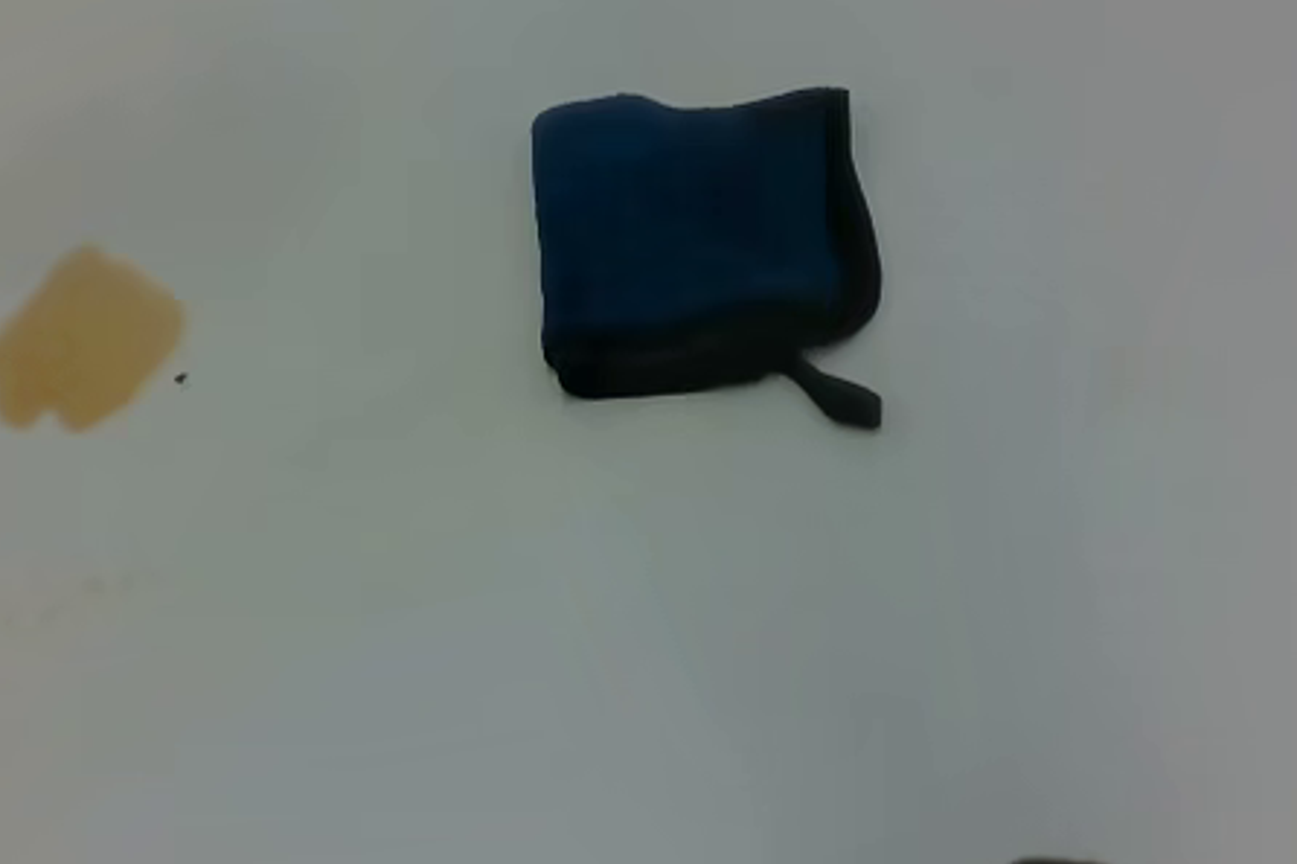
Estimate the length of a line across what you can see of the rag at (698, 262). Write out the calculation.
Actual size ≈ 11.1 cm
Edge pixels: (539, 268), (879, 257)
Size in pixels = √((879 - 539)² + (268 - 257)²) = 340 px
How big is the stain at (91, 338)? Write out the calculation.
Actual size ≈ 7.1 cm
Edge pixels: (7, 423), (153, 277)
Size in pixels = √((153 - 7)² + (423 - 277)²) = 206 px
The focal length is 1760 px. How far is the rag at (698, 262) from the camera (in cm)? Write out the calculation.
Distance = focal length · actual size / size in pixels = 1760 · 11.1 / 340 = 57.5 cm
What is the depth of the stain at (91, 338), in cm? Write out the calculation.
Distance = focal length · actual size / size in pixels = 1760 · 7.1 / 206 = 60.7 cm
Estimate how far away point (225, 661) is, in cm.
53.2
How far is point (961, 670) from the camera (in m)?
0.503
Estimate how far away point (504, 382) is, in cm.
57.4
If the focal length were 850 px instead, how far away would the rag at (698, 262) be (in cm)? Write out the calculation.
Distance = focal length · actual size / size in pixels = 850 · 11.1 / 340 = 27.8 cm
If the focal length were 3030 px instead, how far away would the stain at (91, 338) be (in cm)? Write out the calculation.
Distance = focal length · actual size / size in pixels = 3030 · 7.1 / 206 = 104.4 cm
